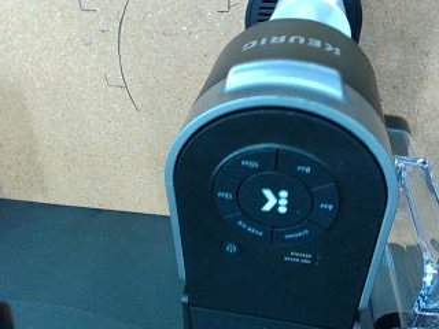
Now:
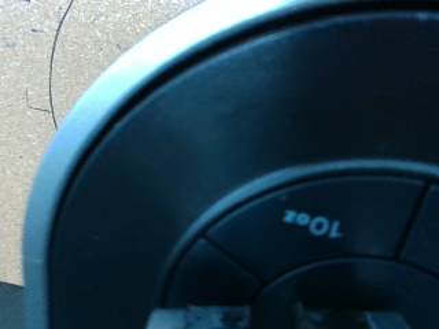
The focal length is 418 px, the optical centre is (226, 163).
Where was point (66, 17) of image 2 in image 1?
[123, 18]
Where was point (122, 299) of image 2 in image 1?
[197, 196]
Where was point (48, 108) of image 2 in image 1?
[123, 85]
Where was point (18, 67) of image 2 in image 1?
[96, 59]
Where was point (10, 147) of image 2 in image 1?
[101, 115]
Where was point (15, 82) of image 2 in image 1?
[96, 69]
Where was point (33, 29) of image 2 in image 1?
[102, 30]
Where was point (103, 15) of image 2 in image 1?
[150, 13]
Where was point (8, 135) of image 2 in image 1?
[98, 107]
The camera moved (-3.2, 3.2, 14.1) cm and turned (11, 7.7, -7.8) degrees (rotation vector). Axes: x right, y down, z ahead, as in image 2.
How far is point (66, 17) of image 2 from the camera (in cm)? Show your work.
Match in image 1: (123, 18)
Lens distortion: small
With the camera's turn undone = (123, 18) rotated by (-11, -7.7, 7.8) degrees = (83, 83)
Disparity in y = 83 - 17 = 66 px
Pixels from centre = 83 - 163 = -80 px
Depth = (focal length × move down - pixels from centre × move ahead) / disparity = (418 × 3.2 - (-80) × 14.1) / 66 = (1337.6 - (-1128)) / 66 = 2465.6 / 66 = 37.4 cm
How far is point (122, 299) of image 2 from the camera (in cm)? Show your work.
Match in image 1: (197, 196)
Lens distortion: small
With the camera's turn undone = (197, 196) rotated by (-11, -7.7, 7.8) degrees = (128, 272)
Disparity in y = 272 - 299 = -27 px
Pixels from centre = 272 - 163 = 109 px
Depth = (focal length × move down - pixels from centre × move ahead) / disparity = (418 × 3.2 - 109 × 14.1) / (-27) = (1337.6 - 1536.9) / (-27) = -199.3 / (-27) = 7.4 cm
